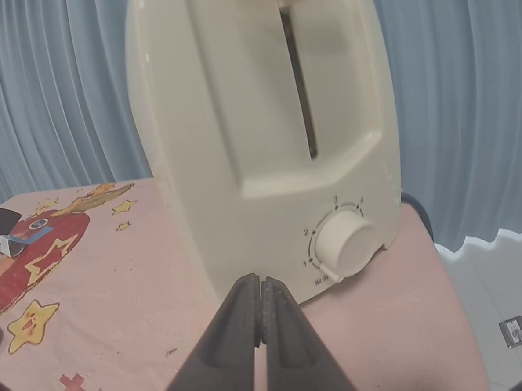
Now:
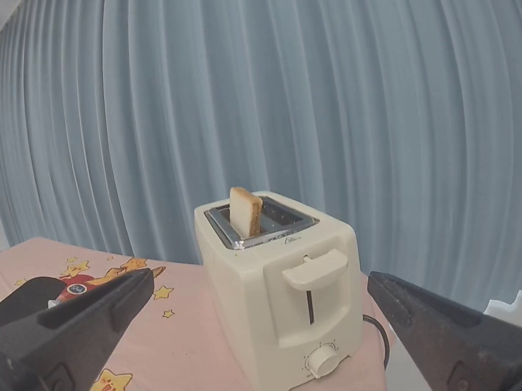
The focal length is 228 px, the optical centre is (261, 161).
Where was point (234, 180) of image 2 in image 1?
hidden
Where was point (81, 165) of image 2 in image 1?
[60, 117]
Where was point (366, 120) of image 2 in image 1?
hidden
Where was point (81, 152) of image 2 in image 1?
[58, 104]
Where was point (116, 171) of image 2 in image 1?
[93, 114]
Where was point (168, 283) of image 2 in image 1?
[132, 197]
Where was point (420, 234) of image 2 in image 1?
[427, 148]
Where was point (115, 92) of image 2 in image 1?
[82, 29]
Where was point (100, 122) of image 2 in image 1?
[71, 65]
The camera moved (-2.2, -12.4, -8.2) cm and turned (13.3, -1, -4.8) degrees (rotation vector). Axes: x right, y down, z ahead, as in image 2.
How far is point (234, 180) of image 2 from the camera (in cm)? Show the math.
Match in image 1: hidden, so can't triangulate
Depth by eye ≈ 93.5 cm
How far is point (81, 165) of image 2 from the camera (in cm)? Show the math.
Match in image 1: (60, 117)
Lens distortion: too large to triangulate
Depth by eye ≈ 121.0 cm
